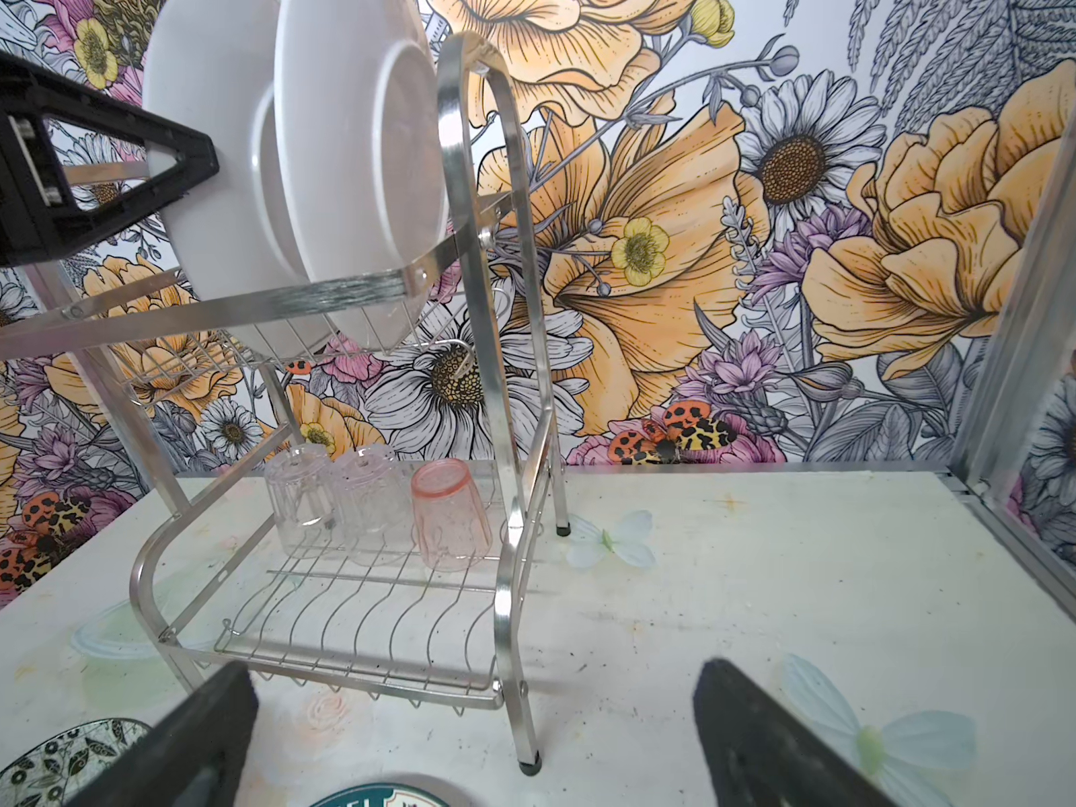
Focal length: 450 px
Answer down or up: on screen, which way is the dish rack at pixel column 331, row 290 from the pink cup?
up

Is the pink cup narrow enough to go between the gripper's fingers at their full opening of 110 mm? Write 1 for yes and 0 for no.
1

hey, quick one: if someone slid the dish rack at pixel column 331, row 290 over to the pink cup, would it be getting closer to the camera or farther from it?
farther

Tell me: right or left, which way does the dish rack at pixel column 331, row 290 have to move to be centred across the width of the photo?
right

